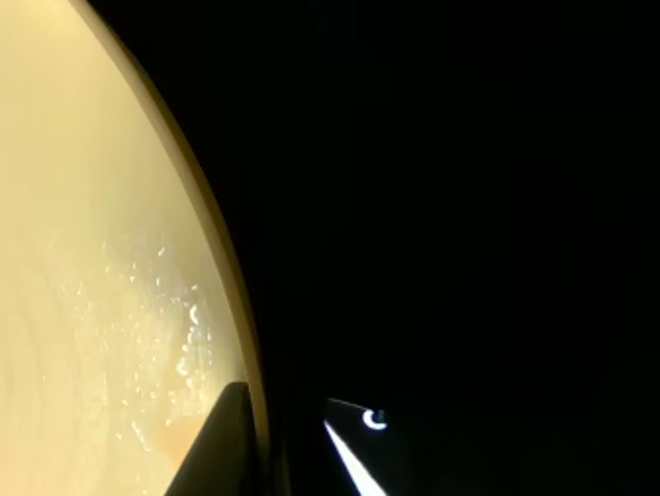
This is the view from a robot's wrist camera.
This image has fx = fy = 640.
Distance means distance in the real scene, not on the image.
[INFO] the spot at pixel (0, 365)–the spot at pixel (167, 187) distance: 5 centimetres
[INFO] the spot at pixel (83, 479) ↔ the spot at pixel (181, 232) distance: 6 centimetres
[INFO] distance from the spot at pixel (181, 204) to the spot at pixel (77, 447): 5 centimetres
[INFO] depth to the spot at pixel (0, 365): 12 centimetres
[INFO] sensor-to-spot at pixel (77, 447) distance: 12 centimetres
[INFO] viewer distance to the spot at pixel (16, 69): 10 centimetres
